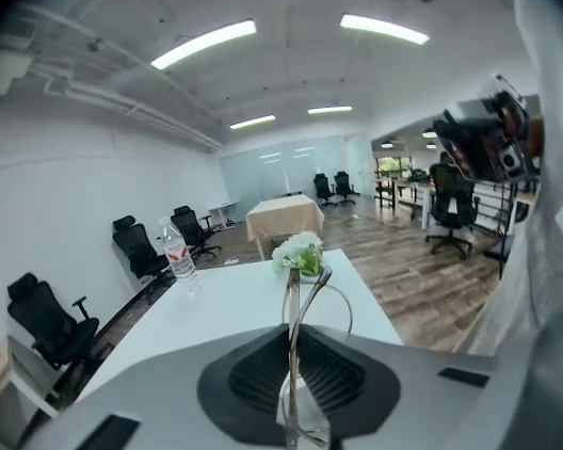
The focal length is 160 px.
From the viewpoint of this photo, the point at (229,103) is 4.05m away.
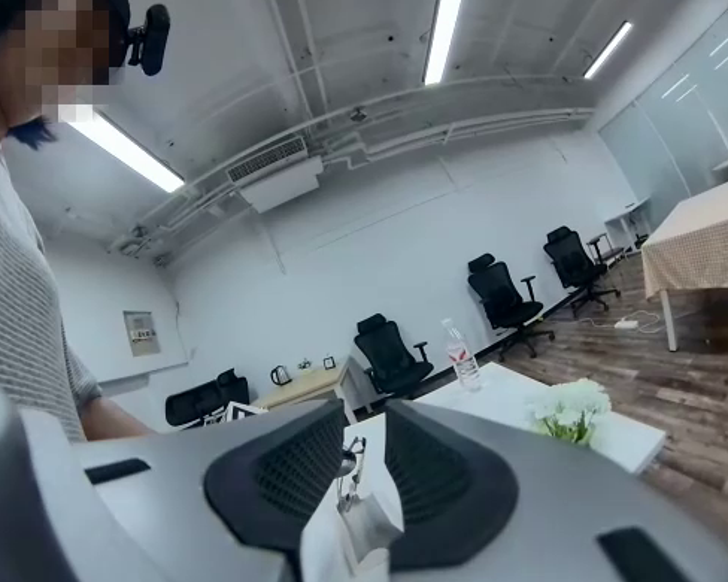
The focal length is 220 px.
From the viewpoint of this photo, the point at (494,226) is 2.82m away.
